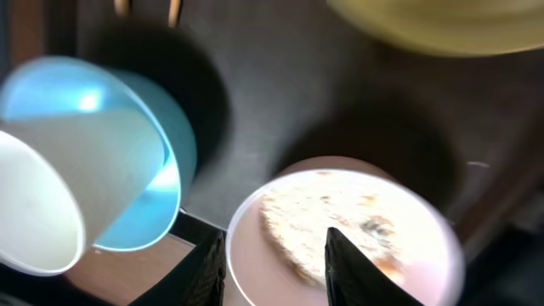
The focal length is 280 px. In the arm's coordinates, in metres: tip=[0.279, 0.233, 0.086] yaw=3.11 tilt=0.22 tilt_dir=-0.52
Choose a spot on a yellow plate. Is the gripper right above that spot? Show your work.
Yellow plate: at (448, 28)
Going straight down, the gripper lands at: (296, 163)
Gap right in the picture ≈ 0.072 m
Gap up in the picture ≈ 0.078 m
Picture right, in the arm's axes = (cos(yaw), sin(yaw)) = (cos(3.11), sin(3.11)) = (-1.000, 0.032)
Picture up, in the arm's axes = (-sin(yaw), cos(yaw)) = (-0.032, -1.000)
Move = gap right * picture right + gap up * picture up = 0.072 * (-1.000, 0.032) + 0.078 * (-0.032, -1.000) = (-0.074, -0.076) m
Goal = tip + move = (0.279, 0.233) + (-0.074, -0.076) = (0.205, 0.157) m
Length of the move = sqrt((-0.074)^2 + (-0.076)^2) = 0.106 m
Lined up (within 0.02 m)? 0.106 >= 0.02, so no
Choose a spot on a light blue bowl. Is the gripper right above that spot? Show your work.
Light blue bowl: at (59, 85)
Going straight down, the gripper lands at: (296, 163)
Gap right in the picture ≈ -0.136 m
Gap up in the picture ≈ 0.049 m
Picture right, in the arm's axes = (cos(yaw), sin(yaw)) = (cos(3.11), sin(3.11)) = (-1.000, 0.032)
Picture up, in the arm's axes = (-sin(yaw), cos(yaw)) = (-0.032, -1.000)
Move = gap right * picture right + gap up * picture up = -0.136 * (-1.000, 0.032) + 0.049 * (-0.032, -1.000) = (0.134, -0.053) m
Goal = tip + move = (0.279, 0.233) + (0.134, -0.053) = (0.413, 0.180) m
Length of the move = sqrt(0.134^2 + (-0.053)^2) = 0.144 m
Lined up (within 0.02 m)? 0.144 >= 0.02, so no
